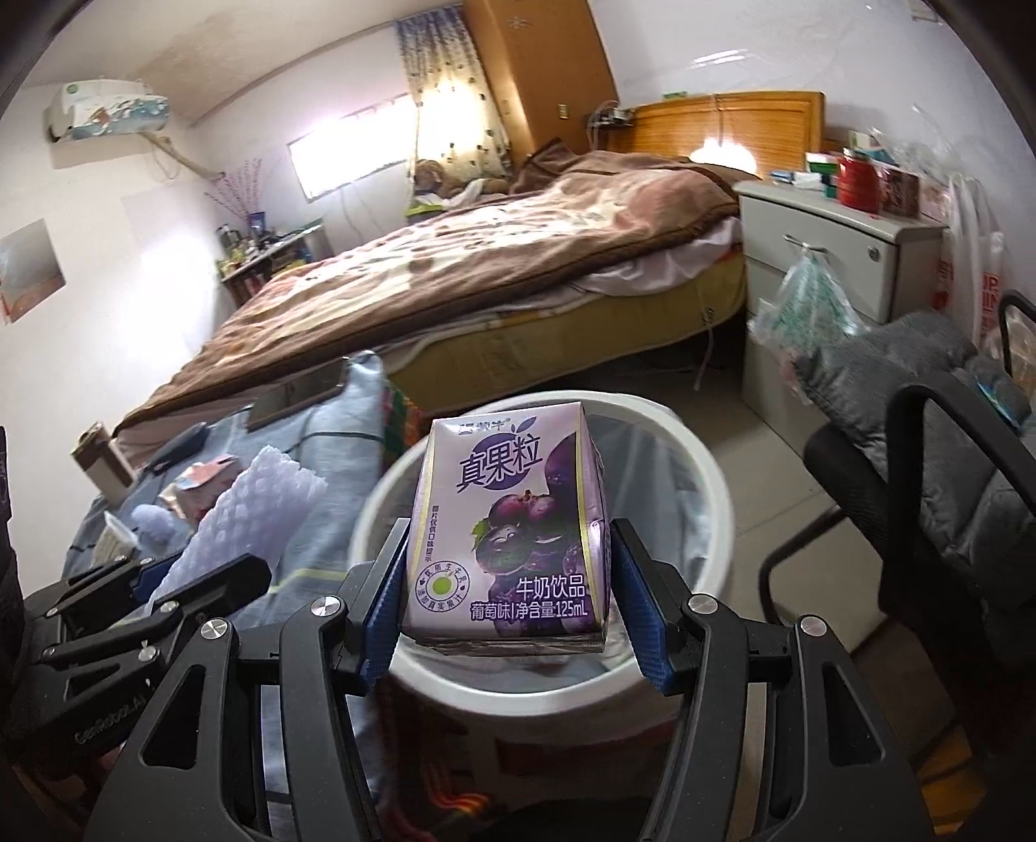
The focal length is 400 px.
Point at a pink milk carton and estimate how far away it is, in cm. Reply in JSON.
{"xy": [509, 562], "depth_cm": 9.3}
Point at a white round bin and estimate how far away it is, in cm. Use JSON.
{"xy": [609, 706], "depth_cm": 14.2}
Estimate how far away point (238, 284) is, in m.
2.179
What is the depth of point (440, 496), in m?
0.109
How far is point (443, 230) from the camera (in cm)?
147.4
